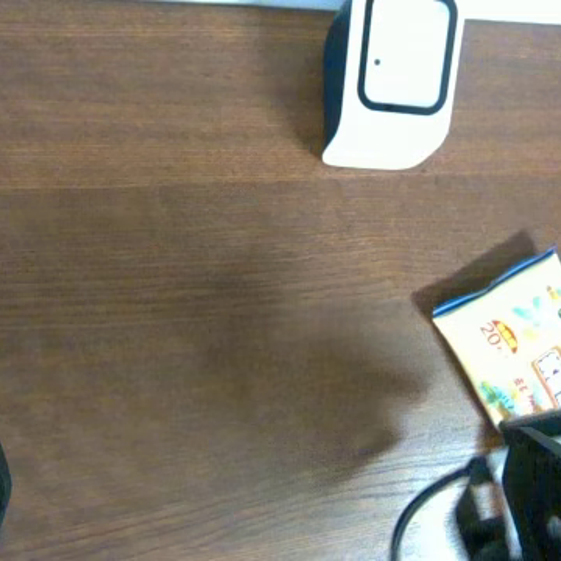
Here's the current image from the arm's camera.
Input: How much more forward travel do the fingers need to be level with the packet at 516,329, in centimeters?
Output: 31 cm
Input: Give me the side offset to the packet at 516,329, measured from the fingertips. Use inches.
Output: Right by 9 in
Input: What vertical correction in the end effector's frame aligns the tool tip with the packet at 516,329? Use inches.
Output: Down by 6 in
